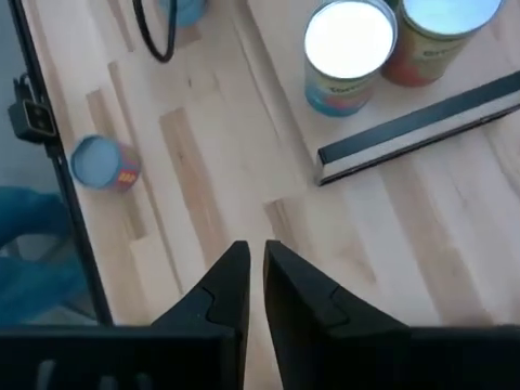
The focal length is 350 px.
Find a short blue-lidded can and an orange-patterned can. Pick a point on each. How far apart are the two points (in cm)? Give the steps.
Short blue-lidded can: at (351, 34), depth ≈ 26.5 cm
Orange-patterned can: at (440, 23), depth ≈ 24.9 cm
Gap across the image ≈ 5.8 cm
Depth gap = 26.5 - 24.9 = 1.6 cm
Distance = √(gap across the image² + depth gap²) = √(5.8² + 1.6²) = 6.0 cm
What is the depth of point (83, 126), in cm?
47.8
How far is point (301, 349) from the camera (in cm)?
7.5
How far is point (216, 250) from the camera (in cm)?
42.3
